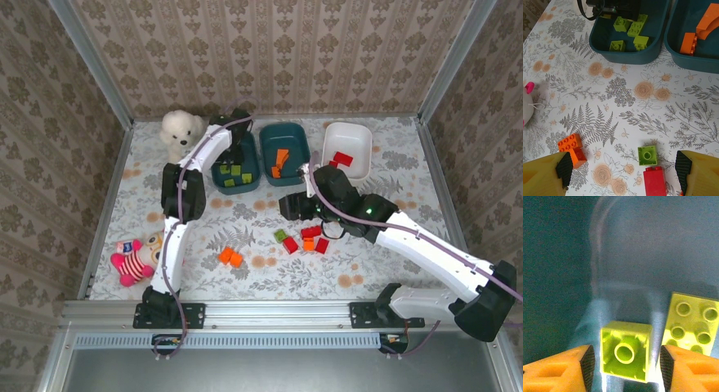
### Quick one: fingertip distance to the square green brick at pixel <626, 350> in centimetres? Roughly is fine.
1 cm

